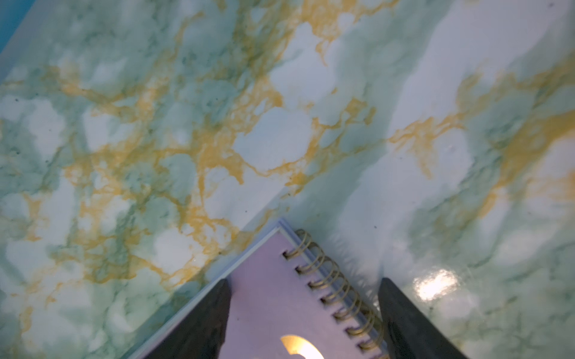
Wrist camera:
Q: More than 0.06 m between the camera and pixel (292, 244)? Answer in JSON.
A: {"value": true}
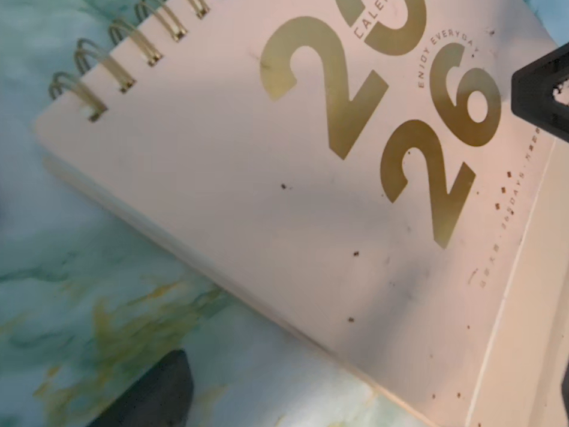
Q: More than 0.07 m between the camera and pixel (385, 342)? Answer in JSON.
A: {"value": true}
